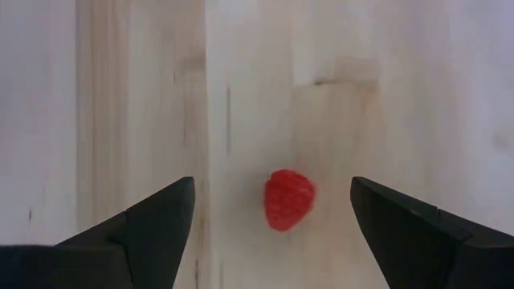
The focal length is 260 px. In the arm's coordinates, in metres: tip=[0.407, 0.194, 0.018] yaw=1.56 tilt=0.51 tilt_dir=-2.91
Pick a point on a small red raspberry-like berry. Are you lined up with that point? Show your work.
Small red raspberry-like berry: at (290, 193)
Going straight down, the gripper lands at: (281, 187)
Offset right in the picture: about 0.003 m
Offset up in the picture: about -0.003 m
Picture right, in the arm's axes = (cos(yaw), sin(yaw)) = (cos(1.56), sin(1.56)) = (0.011, 1.000)
Picture up, in the arm's axes = (-sin(yaw), cos(yaw)) = (-1.000, 0.011)
Move = offset right * picture right + offset up * picture up = 0.003 * (0.011, 1.000) + (-0.003) * (-1.000, 0.011) = (0.003, 0.003) m
New position = tip + move = (0.407, 0.194) + (0.003, 0.003) = (0.410, 0.197) m
Length of the move = sqrt(0.003^2 + 0.003^2) = 0.004 m
Lined up (within 0.02 m)? 0.004 < 0.02, so yes
